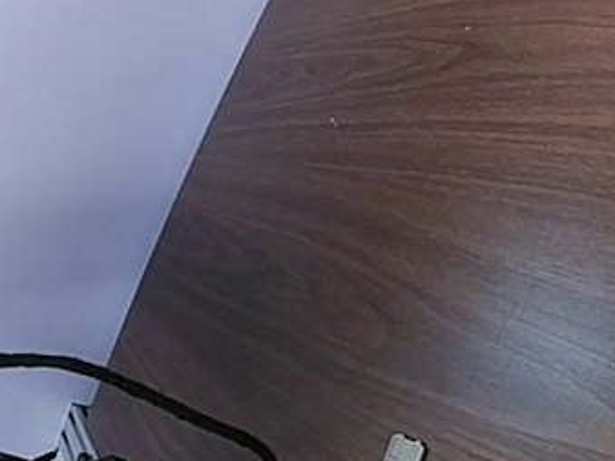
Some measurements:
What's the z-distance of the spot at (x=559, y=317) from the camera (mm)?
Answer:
272 millimeters.
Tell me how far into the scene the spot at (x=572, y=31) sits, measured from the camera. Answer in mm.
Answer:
330 millimeters.
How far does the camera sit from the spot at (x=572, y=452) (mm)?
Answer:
238 millimeters.
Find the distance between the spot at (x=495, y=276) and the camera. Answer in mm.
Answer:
312 millimeters.
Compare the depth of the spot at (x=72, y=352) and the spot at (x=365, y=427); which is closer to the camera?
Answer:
The spot at (x=365, y=427).
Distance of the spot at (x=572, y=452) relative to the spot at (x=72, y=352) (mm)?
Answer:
658 millimeters.
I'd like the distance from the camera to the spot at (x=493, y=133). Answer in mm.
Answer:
353 millimeters.
